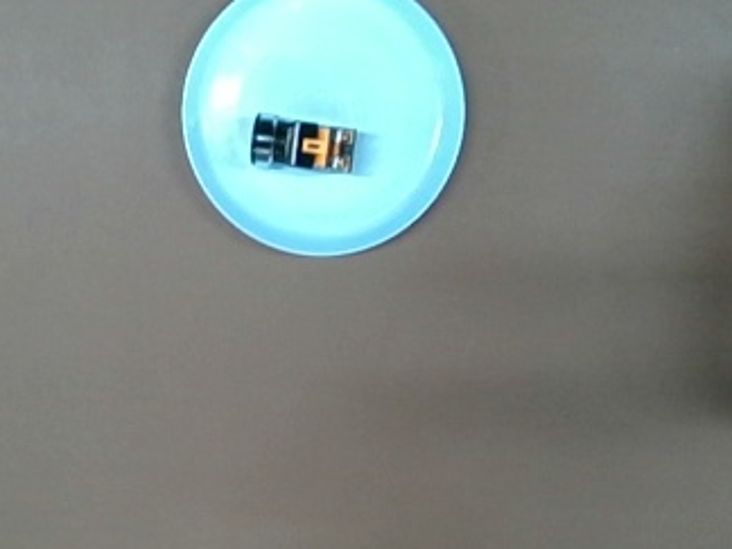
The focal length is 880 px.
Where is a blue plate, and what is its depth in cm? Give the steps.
Location: (321, 46)
Endpoints: (184, 111), (464, 111)
Size in the image = 464 - 184 = 280 px
True size ≈ 18.4 cm
Distance from the camera = focal length × true size / size in the image = 880 × 18.4 / 280 = 57.8 cm
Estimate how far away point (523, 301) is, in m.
0.61
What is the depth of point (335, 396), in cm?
62.5
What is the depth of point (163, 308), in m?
0.62
